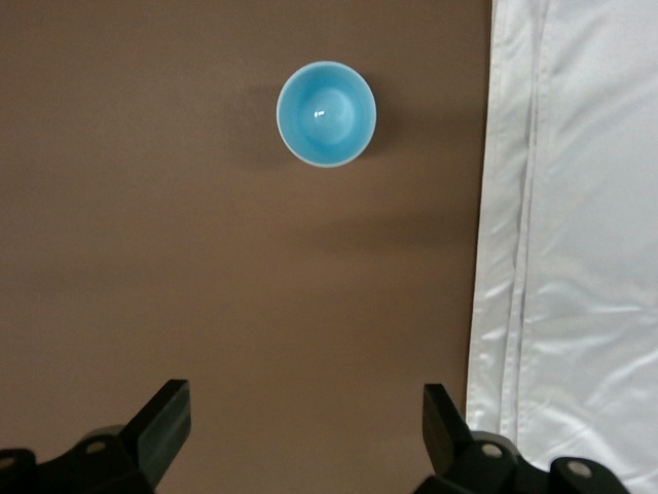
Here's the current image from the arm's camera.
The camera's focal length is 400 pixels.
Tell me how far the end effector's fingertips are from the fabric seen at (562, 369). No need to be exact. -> 16in
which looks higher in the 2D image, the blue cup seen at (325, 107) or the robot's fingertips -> the blue cup seen at (325, 107)
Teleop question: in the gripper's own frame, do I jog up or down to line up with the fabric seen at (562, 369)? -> down
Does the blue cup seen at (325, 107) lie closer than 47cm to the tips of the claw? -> yes
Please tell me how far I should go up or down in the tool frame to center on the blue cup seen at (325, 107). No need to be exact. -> up 7in
